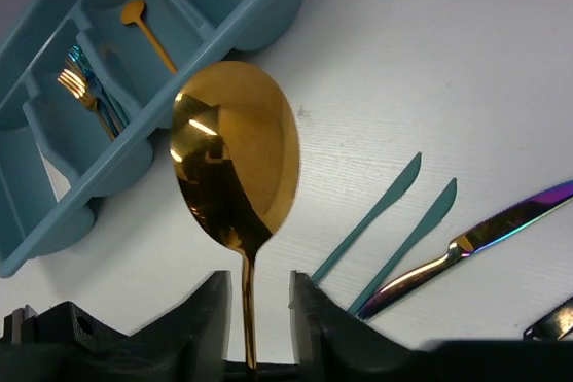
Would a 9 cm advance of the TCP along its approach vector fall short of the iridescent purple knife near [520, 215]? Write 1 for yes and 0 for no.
1

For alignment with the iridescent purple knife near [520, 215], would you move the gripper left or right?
right

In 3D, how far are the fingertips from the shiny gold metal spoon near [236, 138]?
~5 cm

